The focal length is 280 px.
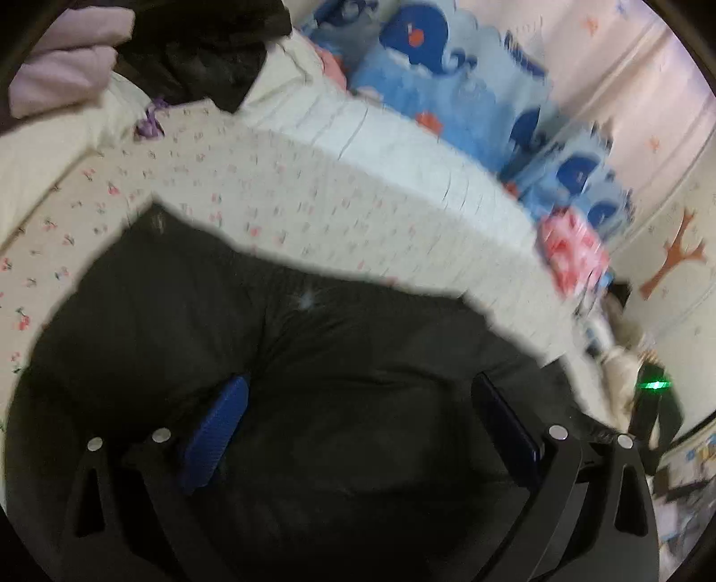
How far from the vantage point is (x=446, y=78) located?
0.565m

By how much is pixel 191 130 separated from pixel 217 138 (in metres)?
0.039

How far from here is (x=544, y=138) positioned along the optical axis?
2.327 ft

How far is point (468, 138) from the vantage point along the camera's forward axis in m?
0.713

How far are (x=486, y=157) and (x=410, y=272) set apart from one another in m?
0.733

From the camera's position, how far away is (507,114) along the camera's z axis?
642 millimetres

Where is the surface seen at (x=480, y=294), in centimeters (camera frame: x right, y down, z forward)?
(17.8, -0.8, 37.3)

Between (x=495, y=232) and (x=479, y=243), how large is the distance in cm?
13.3

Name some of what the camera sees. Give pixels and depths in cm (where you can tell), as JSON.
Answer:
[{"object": "black puffer jacket", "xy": [313, 403]}, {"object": "cherry-print bed", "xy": [278, 211], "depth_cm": 26.5}]

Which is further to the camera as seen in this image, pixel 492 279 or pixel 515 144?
pixel 515 144

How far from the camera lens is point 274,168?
0.304m

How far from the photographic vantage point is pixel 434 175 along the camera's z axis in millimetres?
528

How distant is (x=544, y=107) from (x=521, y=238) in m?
0.552

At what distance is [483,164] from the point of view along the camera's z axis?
31.01 inches

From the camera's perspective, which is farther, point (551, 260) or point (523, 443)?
point (551, 260)

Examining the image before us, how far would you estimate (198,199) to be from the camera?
20.8 centimetres

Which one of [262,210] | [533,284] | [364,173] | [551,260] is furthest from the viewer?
[551,260]

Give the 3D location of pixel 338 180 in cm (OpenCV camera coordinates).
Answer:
(-2.8, -17.0, 36.5)
